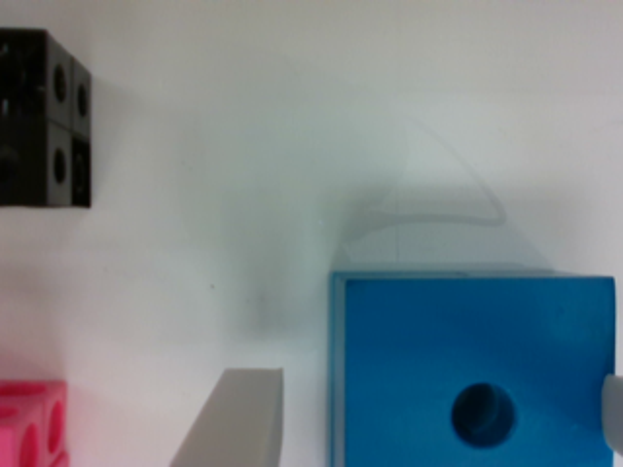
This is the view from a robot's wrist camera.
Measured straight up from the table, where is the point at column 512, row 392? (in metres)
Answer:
0.028
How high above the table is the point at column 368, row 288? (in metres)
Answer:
0.028
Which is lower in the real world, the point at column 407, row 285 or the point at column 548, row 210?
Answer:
point at column 548, row 210
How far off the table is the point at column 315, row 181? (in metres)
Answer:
0.000
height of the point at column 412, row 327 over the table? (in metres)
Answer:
0.028
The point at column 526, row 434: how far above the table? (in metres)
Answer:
0.028
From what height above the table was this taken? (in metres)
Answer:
0.171
